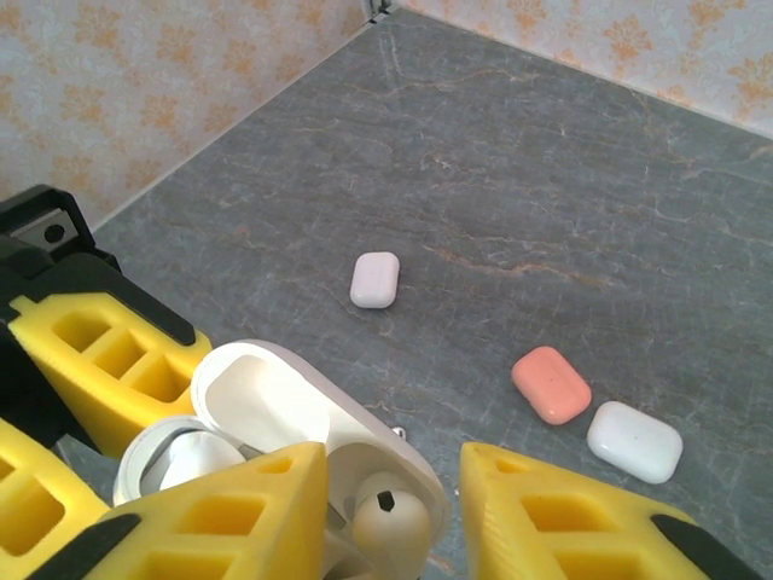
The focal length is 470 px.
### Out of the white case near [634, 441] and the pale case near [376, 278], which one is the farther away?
That would be the pale case.

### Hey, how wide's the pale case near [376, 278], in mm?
Approximately 44 millimeters.

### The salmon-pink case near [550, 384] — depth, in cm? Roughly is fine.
Roughly 37 centimeters from the viewpoint.

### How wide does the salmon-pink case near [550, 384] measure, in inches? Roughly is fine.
Roughly 2 inches.

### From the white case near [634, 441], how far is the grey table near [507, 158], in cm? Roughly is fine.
Just about 32 centimeters.

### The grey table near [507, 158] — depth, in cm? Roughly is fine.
Roughly 53 centimeters from the viewpoint.

